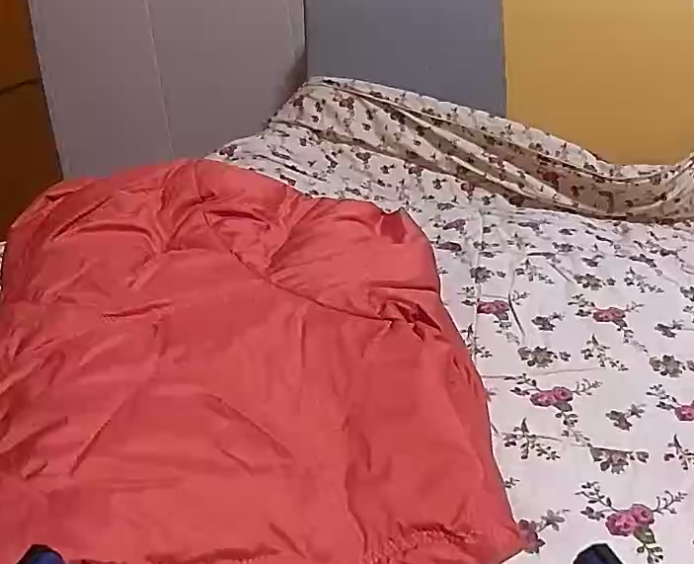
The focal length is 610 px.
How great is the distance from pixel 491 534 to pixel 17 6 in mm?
1939

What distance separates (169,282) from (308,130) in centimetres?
84.3

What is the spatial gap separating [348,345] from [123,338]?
117 millimetres

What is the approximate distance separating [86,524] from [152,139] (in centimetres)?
165.8

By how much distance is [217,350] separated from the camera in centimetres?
29.2

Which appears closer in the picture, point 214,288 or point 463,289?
point 214,288

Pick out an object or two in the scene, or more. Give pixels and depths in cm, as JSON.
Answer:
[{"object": "grey-yellow-blue headboard", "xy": [593, 40], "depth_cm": 100.9}]

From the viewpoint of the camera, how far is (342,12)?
1129 millimetres

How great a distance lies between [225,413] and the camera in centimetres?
26.4

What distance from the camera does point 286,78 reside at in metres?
1.517

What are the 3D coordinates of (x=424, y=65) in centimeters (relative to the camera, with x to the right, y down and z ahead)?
(14.9, -41.6, 110.0)

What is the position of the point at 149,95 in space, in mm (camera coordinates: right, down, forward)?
(-560, -559, 1644)

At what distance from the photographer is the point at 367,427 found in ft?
0.949

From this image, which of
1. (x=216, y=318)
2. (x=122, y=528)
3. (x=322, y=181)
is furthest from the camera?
(x=322, y=181)

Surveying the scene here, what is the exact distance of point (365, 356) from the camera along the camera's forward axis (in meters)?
0.318

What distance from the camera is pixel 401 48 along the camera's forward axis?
110.7 centimetres

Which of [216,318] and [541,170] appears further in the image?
[541,170]

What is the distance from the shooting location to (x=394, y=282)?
36.6 cm
